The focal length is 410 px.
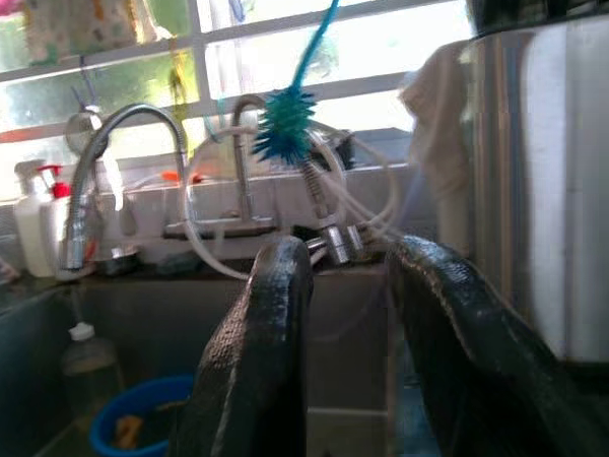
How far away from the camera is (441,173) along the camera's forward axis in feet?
1.428

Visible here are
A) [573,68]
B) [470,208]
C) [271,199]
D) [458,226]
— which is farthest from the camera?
[271,199]

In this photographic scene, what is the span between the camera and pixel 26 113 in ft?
2.424

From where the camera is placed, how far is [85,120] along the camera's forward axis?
67.2cm

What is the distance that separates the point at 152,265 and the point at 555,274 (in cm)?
60.4

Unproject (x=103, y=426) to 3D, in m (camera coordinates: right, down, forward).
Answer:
(-0.294, 0.288, 0.596)

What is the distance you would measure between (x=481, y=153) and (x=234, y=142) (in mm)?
388

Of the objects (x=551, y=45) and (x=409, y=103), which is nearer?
(x=551, y=45)

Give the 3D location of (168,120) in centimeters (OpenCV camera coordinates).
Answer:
(-20.0, -15.9, 59.5)

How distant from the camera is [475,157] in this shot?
309 mm

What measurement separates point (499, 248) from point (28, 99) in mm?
816

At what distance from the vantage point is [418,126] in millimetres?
532

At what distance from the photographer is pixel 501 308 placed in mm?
65

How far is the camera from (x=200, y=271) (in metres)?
0.644

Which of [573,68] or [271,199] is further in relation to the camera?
[271,199]

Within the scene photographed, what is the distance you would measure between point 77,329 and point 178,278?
0.178 m

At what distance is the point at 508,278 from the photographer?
0.945 ft
